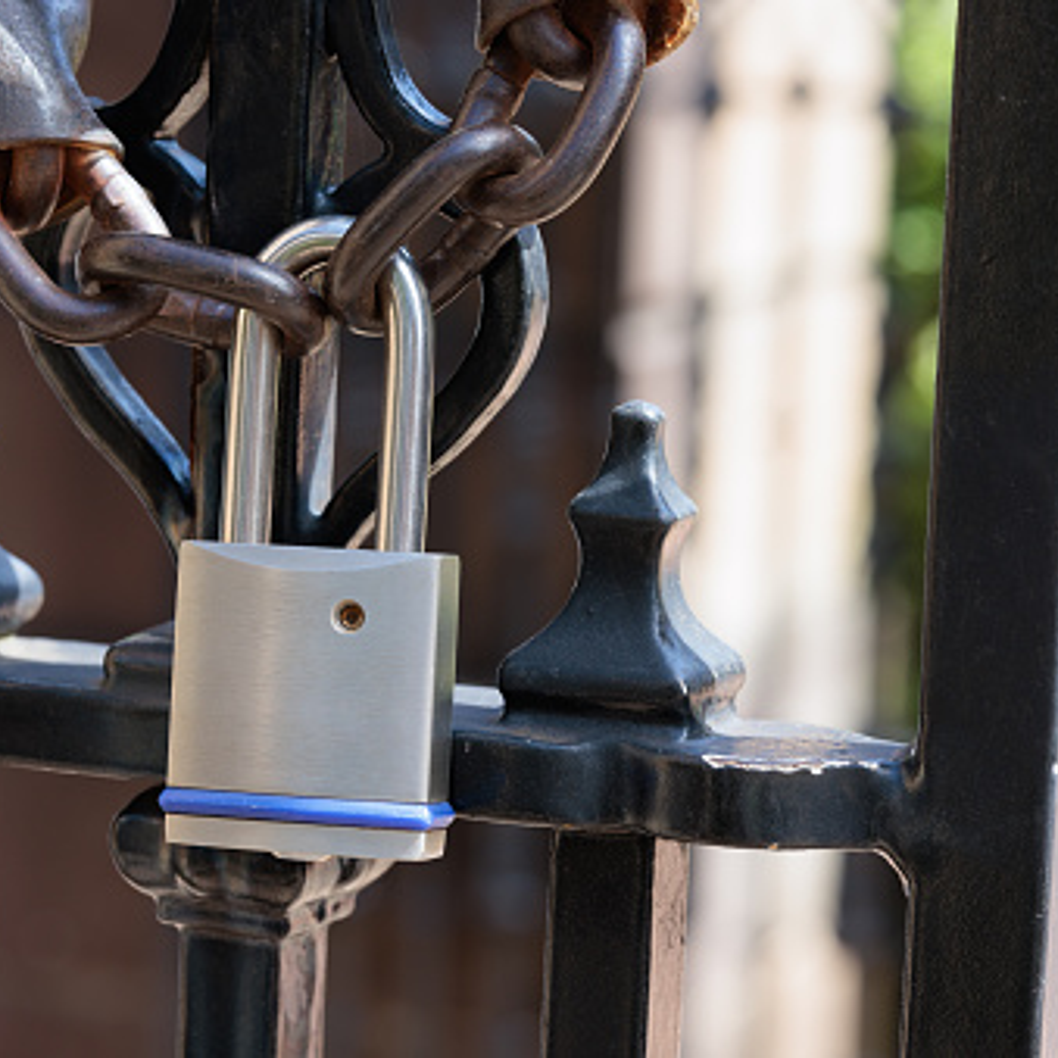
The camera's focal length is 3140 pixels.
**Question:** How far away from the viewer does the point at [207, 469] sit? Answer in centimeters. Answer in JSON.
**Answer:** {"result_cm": 60.1}

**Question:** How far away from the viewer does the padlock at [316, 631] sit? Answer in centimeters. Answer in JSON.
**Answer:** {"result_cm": 54.9}

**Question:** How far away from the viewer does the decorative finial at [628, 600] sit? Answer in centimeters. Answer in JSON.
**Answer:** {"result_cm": 59.2}

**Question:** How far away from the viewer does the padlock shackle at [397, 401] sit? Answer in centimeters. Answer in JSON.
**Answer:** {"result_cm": 55.8}

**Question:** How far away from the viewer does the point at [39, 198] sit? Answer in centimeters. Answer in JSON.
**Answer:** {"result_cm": 57.8}

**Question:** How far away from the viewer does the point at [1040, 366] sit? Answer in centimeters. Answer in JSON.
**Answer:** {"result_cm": 55.6}

